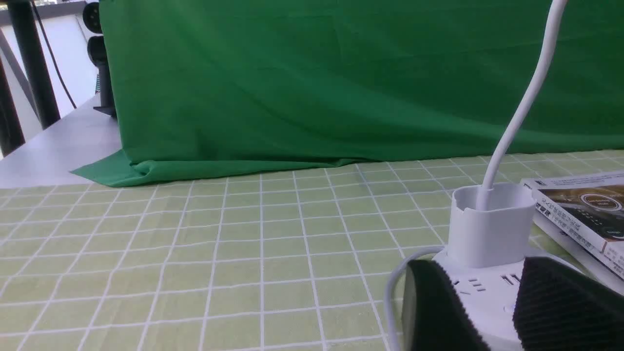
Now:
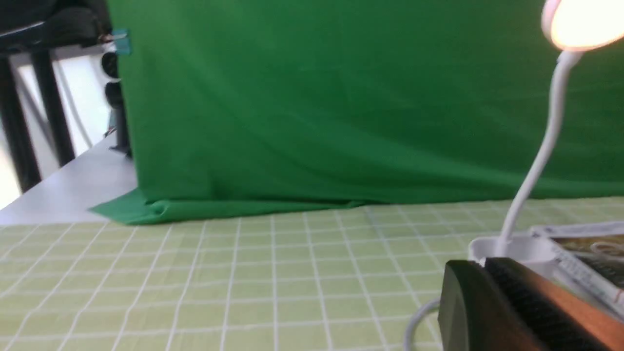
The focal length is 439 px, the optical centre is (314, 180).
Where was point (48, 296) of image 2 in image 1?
[31, 260]
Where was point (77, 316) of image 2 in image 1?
[60, 279]
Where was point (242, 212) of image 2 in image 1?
[229, 172]
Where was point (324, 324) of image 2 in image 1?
[311, 281]
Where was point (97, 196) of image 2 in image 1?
[81, 158]
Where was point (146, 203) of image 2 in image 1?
[131, 164]
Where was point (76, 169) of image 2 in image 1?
[59, 131]
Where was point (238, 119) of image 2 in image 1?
[220, 75]
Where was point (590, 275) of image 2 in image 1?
[578, 226]
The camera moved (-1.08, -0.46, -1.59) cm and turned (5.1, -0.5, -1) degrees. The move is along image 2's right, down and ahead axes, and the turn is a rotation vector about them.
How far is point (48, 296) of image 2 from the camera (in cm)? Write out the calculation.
Same point in image 1: (31, 260)
Lens distortion: small
With the camera's turn undone = (31, 260) rotated by (-5.1, 0.5, 1) degrees = (29, 296)
Disparity in x = 29 - 48 = -19 px
Pixels from centre = 29 - 314 = -285 px
Depth = (focal length * move right - pixels from centre * move ahead) / disparity = (439 * (-1.08) - (-285) * (-1.59)) / (-19) = (-474.12 - 453.15) / (-19) = -927.27 / (-19) = 48.8 cm
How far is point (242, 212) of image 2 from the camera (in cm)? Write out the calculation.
Same point in image 1: (229, 172)
Lens distortion: small
With the camera's turn undone = (229, 172) rotated by (-5.1, 0.5, 1) degrees = (233, 210)
Disparity in x = 233 - 242 = -9 px, too small to triangulate
Depth ~ 67.2 cm
